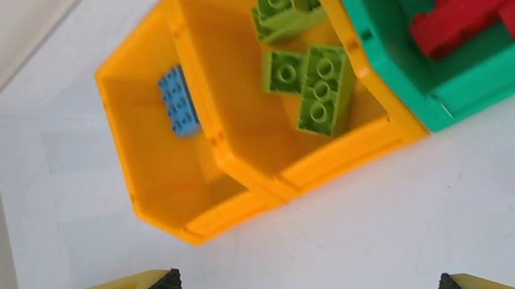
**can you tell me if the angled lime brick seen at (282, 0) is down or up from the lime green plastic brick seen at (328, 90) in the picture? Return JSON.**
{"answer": "up"}

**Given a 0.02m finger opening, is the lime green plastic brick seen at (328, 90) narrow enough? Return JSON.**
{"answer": false}

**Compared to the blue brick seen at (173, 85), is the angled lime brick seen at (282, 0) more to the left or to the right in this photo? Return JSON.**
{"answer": "right"}

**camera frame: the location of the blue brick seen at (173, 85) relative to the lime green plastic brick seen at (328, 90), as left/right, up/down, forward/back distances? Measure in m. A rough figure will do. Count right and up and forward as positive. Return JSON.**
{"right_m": -0.14, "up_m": 0.02, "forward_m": 0.10}

